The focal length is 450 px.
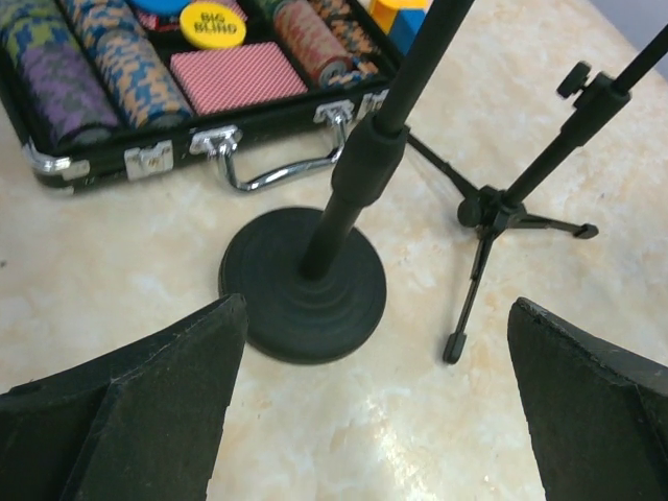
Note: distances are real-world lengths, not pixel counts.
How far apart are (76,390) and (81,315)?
20.8 cm

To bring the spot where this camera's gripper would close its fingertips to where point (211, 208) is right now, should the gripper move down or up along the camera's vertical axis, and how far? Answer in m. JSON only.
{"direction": "up", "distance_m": 0.048}

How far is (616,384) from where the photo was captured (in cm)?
7.6

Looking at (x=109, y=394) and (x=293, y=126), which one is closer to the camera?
(x=109, y=394)

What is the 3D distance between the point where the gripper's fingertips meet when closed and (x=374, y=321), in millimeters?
145

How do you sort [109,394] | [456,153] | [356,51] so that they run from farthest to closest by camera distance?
[456,153]
[356,51]
[109,394]

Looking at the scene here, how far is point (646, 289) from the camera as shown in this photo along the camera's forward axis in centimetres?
39.0

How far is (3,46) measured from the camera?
11.71 inches

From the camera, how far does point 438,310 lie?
1.056ft

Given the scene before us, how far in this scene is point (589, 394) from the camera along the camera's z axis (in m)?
0.09

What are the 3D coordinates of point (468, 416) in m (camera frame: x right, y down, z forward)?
(0.088, 0.109, 0.288)

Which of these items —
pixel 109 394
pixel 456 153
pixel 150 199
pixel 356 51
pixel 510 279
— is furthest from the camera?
pixel 456 153

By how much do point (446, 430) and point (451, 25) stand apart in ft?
0.77

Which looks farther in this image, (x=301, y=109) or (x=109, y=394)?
(x=301, y=109)

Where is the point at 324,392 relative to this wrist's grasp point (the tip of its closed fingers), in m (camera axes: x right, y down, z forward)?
(-0.018, 0.066, 0.124)

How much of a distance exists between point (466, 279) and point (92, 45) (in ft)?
1.01

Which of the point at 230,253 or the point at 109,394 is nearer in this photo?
the point at 109,394

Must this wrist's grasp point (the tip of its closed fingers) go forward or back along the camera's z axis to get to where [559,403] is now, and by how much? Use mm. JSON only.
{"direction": "back", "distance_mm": 48}

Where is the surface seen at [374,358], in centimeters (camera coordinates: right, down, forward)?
(2.6, 7.0, 29.1)

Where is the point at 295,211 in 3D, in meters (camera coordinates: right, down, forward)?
(-0.025, -0.027, 0.314)

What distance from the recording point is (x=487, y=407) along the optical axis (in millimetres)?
294

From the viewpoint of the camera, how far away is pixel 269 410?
0.26m

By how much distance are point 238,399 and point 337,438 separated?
0.06 m

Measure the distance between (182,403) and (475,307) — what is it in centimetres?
26.7

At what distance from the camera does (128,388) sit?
3.31 inches

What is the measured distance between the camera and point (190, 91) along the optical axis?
0.33 metres

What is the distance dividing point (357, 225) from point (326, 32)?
0.538 feet
